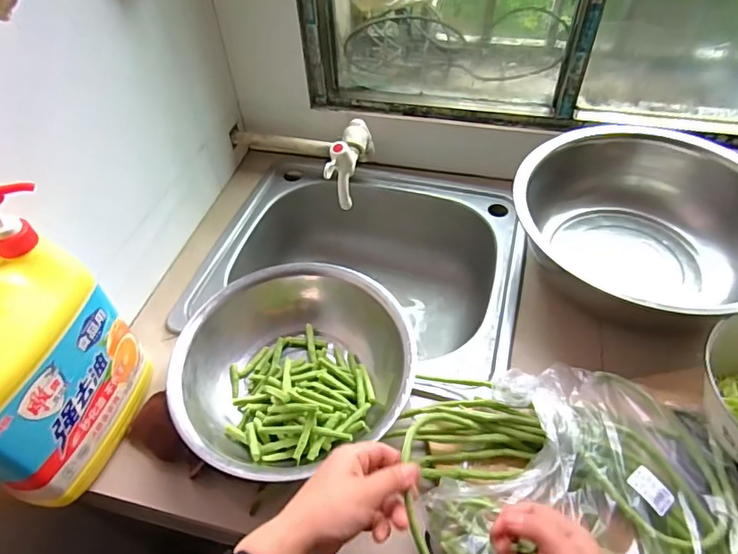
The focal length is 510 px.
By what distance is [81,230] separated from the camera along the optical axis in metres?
0.574

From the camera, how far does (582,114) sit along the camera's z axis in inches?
30.35

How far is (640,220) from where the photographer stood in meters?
0.755

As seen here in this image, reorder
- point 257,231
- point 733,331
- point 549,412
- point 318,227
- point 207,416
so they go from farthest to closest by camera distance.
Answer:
point 318,227 > point 257,231 > point 733,331 > point 207,416 > point 549,412

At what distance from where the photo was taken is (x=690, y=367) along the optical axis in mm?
573

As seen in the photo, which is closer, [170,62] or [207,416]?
[207,416]

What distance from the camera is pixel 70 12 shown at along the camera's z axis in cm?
48.4

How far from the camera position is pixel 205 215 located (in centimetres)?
81.3

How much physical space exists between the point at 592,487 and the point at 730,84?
75.5 cm

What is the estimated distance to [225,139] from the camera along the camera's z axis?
84.2cm

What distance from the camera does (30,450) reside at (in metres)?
0.441

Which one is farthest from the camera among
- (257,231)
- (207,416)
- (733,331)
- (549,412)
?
(257,231)

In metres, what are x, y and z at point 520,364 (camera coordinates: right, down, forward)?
(0.186, 0.107, 0.621)

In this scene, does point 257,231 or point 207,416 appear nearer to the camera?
point 207,416

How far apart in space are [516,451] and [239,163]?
65.8 centimetres

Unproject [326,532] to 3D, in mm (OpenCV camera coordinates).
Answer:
(-29, 175, 346)

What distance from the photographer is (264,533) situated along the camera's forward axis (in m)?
0.350

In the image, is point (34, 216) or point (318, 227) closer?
point (34, 216)

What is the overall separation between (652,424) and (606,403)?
51 mm

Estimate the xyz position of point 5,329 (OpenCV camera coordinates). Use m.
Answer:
(-0.292, 0.042, 0.406)

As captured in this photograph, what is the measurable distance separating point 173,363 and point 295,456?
170mm

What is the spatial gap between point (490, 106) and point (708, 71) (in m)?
0.393

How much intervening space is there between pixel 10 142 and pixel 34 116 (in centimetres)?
3.5
